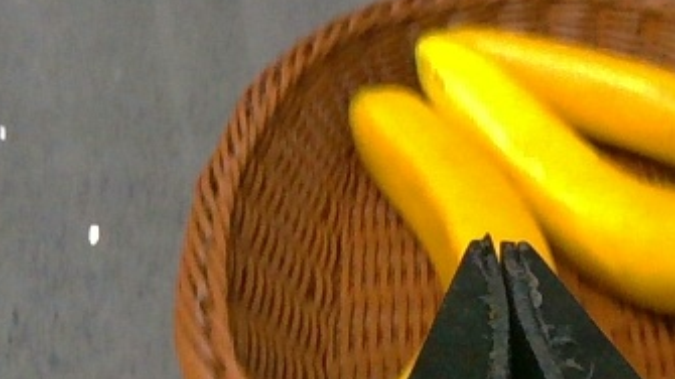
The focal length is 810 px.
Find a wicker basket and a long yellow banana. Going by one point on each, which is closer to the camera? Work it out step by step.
Wicker basket: at (309, 295), depth ~ 29.2 cm
Long yellow banana: at (621, 99), depth ~ 35.6 cm
Comparison: 29.2 < 35.6
Closer to the camera: wicker basket
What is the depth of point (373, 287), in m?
0.31
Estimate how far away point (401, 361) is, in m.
0.28
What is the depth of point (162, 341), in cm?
29.6
